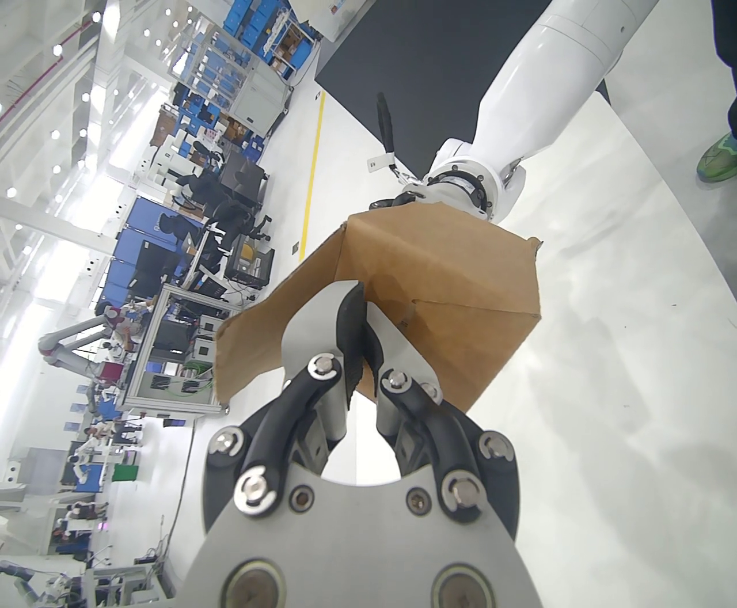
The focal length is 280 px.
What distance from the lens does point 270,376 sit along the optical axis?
234.7 centimetres

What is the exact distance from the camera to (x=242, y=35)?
516.6 cm

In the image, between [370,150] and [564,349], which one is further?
[370,150]

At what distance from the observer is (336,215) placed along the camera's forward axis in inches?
91.62

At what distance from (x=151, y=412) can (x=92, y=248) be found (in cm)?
558.4

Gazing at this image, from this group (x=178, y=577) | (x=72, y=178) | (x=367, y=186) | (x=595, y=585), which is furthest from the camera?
(x=72, y=178)

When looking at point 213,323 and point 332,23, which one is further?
point 213,323

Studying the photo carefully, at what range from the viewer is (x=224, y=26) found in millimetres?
5023

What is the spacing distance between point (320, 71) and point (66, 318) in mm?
7798

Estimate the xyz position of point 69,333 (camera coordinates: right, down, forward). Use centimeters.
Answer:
(-273.7, 24.7, 242.5)

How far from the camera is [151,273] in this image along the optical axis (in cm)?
284.1

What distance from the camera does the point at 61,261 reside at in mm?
5572

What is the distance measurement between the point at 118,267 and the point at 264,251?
17.544 ft

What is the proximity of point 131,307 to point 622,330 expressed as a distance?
3.783 m

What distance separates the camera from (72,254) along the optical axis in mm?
5707

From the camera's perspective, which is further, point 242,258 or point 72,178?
point 72,178

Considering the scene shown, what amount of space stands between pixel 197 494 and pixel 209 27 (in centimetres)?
723.7

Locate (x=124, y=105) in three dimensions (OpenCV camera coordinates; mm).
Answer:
(-5494, -4711, 5911)

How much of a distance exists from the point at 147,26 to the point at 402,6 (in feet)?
27.410

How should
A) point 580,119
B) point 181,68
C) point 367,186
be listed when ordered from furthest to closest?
point 181,68
point 367,186
point 580,119

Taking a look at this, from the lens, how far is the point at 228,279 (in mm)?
2932

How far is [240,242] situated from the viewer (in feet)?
9.698

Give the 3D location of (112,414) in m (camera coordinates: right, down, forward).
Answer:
(-5.454, 2.389, 5.764)
